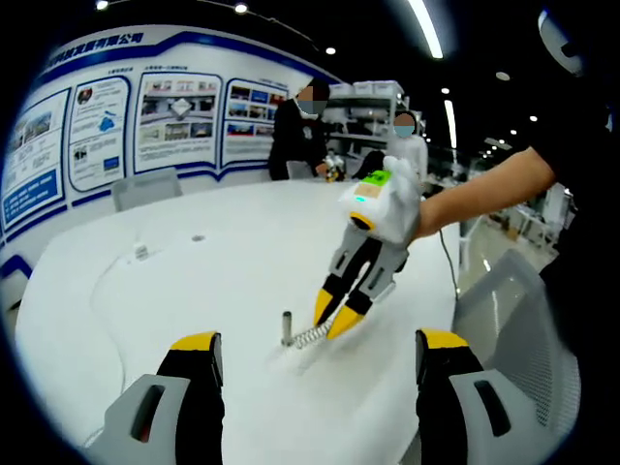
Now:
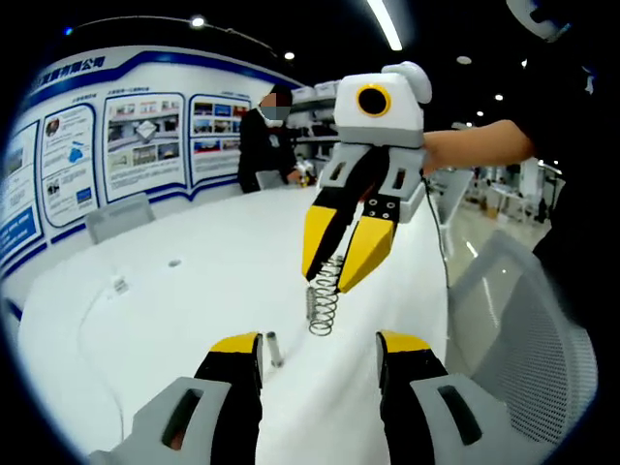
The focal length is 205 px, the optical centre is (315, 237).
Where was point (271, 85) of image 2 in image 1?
[310, 78]
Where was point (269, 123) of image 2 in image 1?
[304, 115]
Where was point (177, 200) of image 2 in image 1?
[205, 178]
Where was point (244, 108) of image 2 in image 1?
[281, 97]
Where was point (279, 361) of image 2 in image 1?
[289, 341]
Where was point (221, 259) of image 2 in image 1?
[245, 239]
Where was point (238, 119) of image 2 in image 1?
[274, 107]
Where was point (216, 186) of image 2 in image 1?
[245, 169]
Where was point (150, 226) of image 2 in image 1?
[176, 200]
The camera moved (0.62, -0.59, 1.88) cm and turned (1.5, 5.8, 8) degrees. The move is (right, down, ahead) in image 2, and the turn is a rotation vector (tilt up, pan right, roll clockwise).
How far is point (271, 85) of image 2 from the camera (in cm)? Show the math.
Match in image 1: (310, 78)
Lens distortion: too large to triangulate
Estimated depth ≈ 251.1 cm
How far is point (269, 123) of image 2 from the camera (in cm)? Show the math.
Match in image 1: (304, 115)
Lens distortion: too large to triangulate
Estimated depth ≈ 136.5 cm
